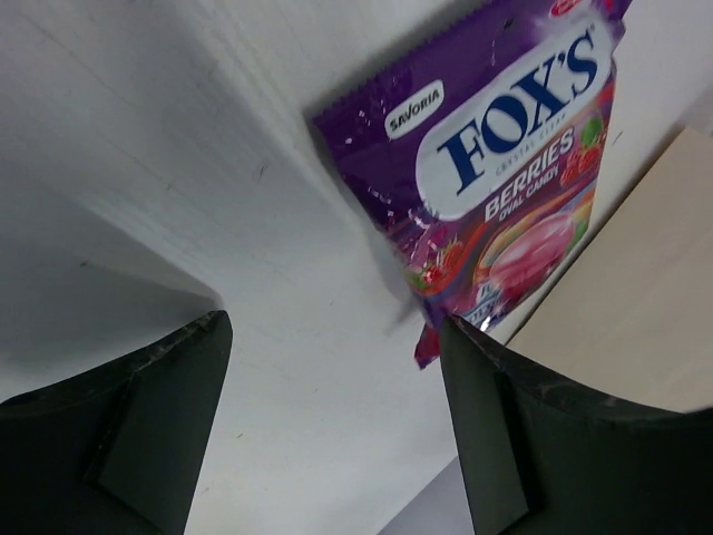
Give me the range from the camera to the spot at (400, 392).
~13.2 in
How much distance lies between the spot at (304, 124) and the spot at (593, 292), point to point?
~14.1 in
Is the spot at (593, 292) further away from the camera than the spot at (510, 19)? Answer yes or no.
yes
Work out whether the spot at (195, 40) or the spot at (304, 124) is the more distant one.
the spot at (304, 124)
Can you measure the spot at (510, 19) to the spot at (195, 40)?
~3.9 in
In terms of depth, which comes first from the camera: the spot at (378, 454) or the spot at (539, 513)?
the spot at (539, 513)
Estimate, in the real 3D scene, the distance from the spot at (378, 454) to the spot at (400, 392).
~4.5 in
